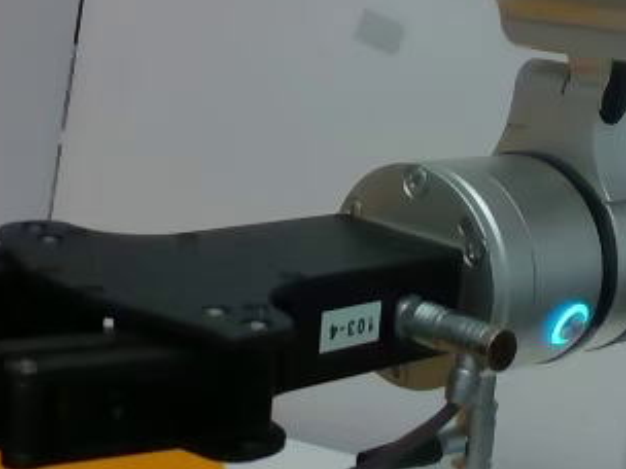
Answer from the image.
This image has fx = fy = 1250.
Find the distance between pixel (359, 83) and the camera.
Relative to the camera, pixel (359, 83) sits at a depth of 80.6 centimeters.

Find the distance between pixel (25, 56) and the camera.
Relative to the camera, pixel (25, 56) sits at a depth of 78.7 centimeters.

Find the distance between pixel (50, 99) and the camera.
Relative to the camera, pixel (50, 99) sits at a depth of 83.2 centimeters.

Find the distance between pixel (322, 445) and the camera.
Relative to the camera, pixel (322, 445) sits at a depth of 82.9 centimeters.

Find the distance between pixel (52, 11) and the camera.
Relative to the camera, pixel (52, 11) sits at a depth of 80.9 centimeters.

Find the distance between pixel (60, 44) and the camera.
Relative to the camera, pixel (60, 44) sits at a depth of 83.2 centimeters.

